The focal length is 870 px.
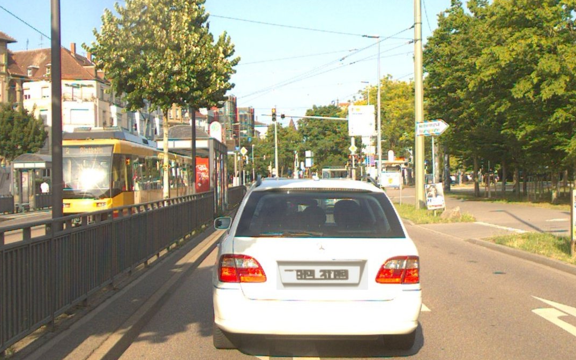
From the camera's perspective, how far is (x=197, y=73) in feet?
63.7

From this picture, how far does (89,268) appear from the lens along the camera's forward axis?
9.24 metres

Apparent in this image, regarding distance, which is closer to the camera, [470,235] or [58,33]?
[58,33]

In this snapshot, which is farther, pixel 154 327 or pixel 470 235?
pixel 470 235

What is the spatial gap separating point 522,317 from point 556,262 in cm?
539

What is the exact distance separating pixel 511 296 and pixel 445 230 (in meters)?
14.5

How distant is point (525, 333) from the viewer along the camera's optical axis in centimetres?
855

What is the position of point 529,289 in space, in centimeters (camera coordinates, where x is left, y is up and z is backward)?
(-328, -141, -1173)

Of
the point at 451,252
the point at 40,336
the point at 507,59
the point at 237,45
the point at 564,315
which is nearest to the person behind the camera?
the point at 40,336

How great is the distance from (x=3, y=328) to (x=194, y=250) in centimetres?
1025

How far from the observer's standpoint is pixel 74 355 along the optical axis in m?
6.84

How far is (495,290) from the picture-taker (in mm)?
11760

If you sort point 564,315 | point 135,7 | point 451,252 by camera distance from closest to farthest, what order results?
point 564,315
point 451,252
point 135,7

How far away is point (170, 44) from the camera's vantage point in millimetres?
19266

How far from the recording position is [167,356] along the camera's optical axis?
294 inches

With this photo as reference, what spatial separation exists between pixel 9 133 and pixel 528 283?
73.2 meters

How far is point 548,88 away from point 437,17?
1996 centimetres

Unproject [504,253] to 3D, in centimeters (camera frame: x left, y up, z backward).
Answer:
(-441, -142, -1762)

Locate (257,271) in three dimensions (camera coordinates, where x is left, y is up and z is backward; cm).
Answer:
(23, -67, -661)

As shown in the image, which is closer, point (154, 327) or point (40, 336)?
point (40, 336)

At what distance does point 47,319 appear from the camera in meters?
7.51

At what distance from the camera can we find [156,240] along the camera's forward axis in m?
14.7

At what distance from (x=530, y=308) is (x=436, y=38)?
43.8m
